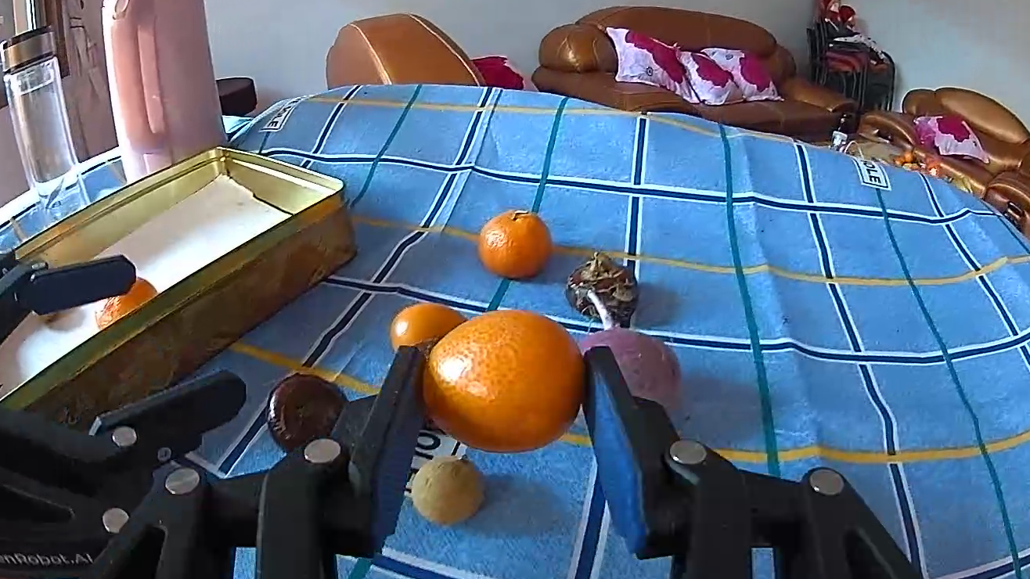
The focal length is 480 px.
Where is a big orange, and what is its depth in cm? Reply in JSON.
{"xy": [505, 372], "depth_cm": 10.2}
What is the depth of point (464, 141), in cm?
43.9
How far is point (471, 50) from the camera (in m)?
2.59
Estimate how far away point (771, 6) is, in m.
3.12
